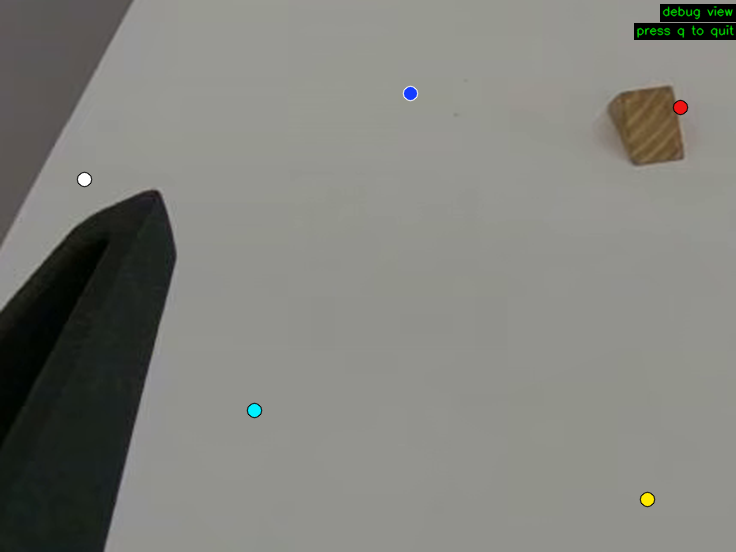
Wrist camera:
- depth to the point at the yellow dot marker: 366 mm
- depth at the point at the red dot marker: 523 mm
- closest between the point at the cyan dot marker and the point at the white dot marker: the point at the cyan dot marker
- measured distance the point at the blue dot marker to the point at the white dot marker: 159 mm
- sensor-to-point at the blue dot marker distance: 556 mm
